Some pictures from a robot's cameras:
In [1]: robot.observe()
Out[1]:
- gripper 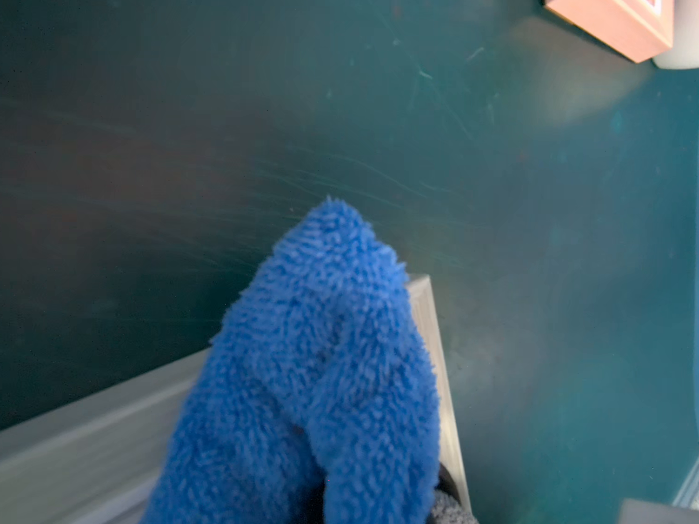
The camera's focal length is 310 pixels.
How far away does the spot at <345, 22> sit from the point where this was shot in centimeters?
11cm
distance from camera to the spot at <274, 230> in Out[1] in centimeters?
10cm
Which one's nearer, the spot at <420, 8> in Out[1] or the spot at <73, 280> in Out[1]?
The spot at <73, 280> in Out[1]
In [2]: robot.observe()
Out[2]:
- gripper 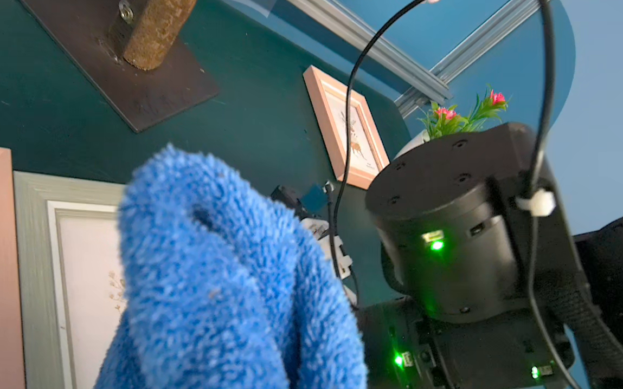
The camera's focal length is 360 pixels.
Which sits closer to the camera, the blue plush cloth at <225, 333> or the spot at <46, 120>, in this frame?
The blue plush cloth at <225, 333>
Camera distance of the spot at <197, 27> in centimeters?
44cm
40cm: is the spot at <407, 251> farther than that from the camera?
No
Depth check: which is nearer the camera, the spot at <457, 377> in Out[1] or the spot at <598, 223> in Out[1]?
The spot at <457, 377> in Out[1]
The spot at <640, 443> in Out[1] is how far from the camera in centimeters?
27cm
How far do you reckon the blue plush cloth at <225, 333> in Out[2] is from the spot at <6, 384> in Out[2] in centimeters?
20cm
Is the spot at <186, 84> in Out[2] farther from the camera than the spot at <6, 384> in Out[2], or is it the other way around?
The spot at <186, 84> in Out[2]
